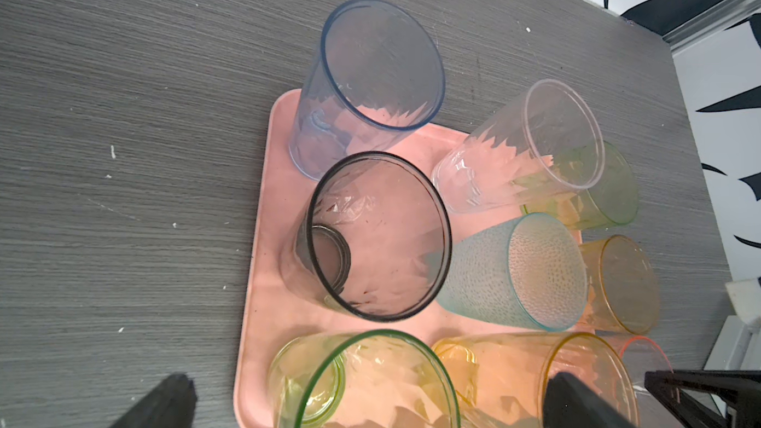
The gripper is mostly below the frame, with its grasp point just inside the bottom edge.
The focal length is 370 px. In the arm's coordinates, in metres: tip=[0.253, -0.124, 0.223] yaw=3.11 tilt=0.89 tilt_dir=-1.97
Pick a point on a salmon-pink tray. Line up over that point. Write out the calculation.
Salmon-pink tray: pixel (282, 318)
Spot straight below the gripper: (248, 353)
Offset right in the picture: about 0.023 m
Offset up in the picture: about 0.024 m
Picture right, in the arm's axes = (cos(yaw), sin(yaw)) = (cos(3.11), sin(3.11)) = (-1.000, 0.032)
Picture up, in the arm's axes = (-sin(yaw), cos(yaw)) = (-0.032, -1.000)
Move = offset right * picture right + offset up * picture up = 0.023 * (-1.000, 0.032) + 0.024 * (-0.032, -1.000) = (-0.024, -0.023) m
New position = tip + move = (0.253, -0.124) + (-0.024, -0.023) = (0.229, -0.147) m
Length of the move = sqrt((-0.024)^2 + (-0.023)^2) = 0.033 m
Lined up already (within 0.02 m)? 0.033 >= 0.02, so no
